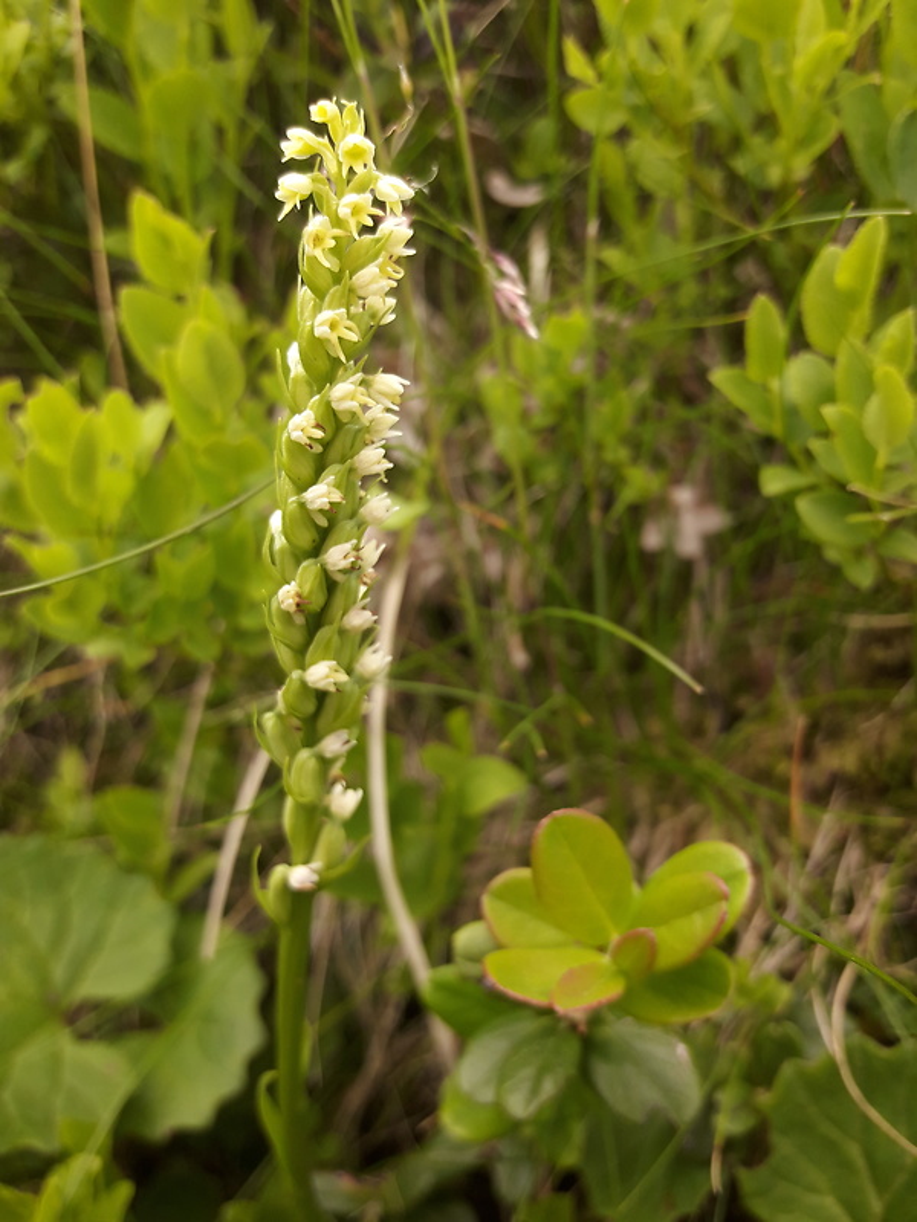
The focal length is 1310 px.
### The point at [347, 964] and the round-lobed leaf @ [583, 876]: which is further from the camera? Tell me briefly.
The point at [347, 964], by depth.

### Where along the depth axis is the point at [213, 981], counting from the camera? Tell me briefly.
It's 242 millimetres away.

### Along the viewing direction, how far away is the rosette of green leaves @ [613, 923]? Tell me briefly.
Depth: 176 millimetres.

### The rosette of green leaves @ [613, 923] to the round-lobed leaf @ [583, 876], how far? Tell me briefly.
It comes to 9 millimetres.

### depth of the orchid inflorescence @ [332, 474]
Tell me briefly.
It's 146 millimetres away.

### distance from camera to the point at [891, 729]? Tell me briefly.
It's about 231 millimetres away.

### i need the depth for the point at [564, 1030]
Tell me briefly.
Roughly 179 millimetres.

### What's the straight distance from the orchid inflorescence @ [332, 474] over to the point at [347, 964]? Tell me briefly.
About 144 millimetres.

